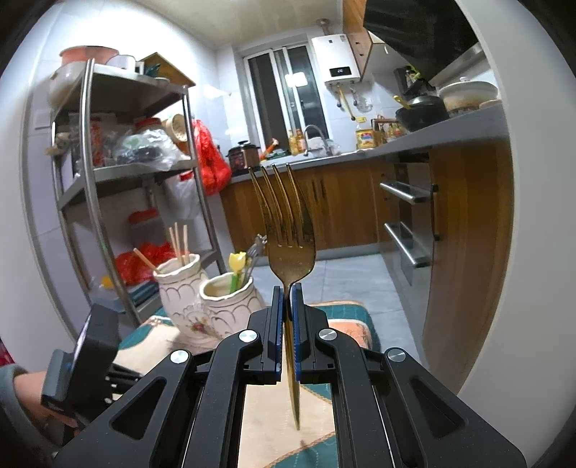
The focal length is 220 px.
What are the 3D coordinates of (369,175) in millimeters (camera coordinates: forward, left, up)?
(1463, -570, 444)

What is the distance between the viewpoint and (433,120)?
74.6 centimetres

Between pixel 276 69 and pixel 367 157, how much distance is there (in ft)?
5.002

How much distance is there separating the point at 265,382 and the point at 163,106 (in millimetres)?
1214

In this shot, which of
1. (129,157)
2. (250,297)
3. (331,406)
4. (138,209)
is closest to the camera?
(331,406)

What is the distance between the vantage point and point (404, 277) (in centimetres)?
90.6

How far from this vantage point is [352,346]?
0.070 metres

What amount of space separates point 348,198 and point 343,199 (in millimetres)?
41

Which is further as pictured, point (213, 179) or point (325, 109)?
point (325, 109)

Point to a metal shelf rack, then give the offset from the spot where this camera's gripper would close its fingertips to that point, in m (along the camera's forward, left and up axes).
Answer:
[108,180], offset (0.331, 0.516, 0.201)

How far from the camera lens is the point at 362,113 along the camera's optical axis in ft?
5.766

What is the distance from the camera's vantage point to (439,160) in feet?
1.323

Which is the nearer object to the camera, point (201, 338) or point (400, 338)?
point (201, 338)

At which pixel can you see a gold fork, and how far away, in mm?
[288,245], 122 mm

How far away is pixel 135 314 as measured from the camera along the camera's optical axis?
0.502 m

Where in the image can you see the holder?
[216,306]

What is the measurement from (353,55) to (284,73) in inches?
30.86

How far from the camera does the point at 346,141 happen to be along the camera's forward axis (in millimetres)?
1884

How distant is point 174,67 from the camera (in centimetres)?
67.8

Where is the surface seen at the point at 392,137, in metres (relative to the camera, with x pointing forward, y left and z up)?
(1.508, -0.826, 0.806)
